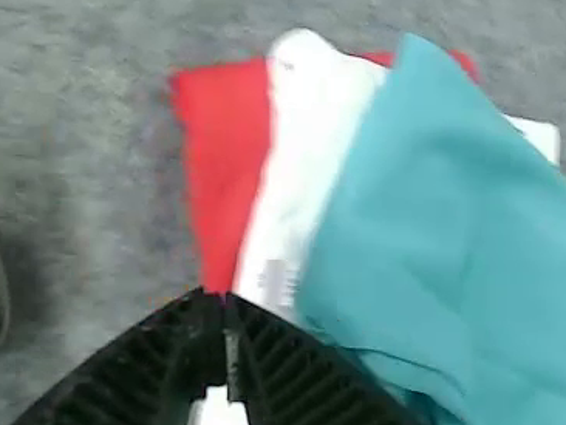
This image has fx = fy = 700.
From the camera, how far is the red shirt at pixel [218, 161] (inches)?
8.9
What's the depth of the spot at [263, 139] in this frame (inches)?
9.3
From where this photo was taken, how far away is the white shirt at pixel [296, 161] (inches)?
9.0
